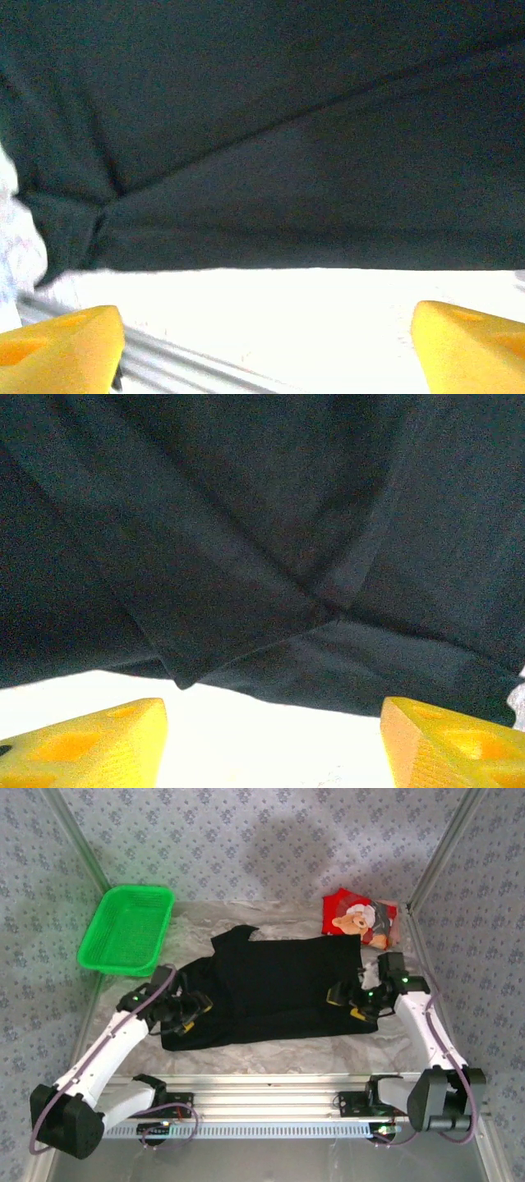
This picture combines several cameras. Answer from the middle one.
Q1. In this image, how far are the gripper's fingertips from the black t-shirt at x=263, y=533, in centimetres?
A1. Close to 12.8 cm.

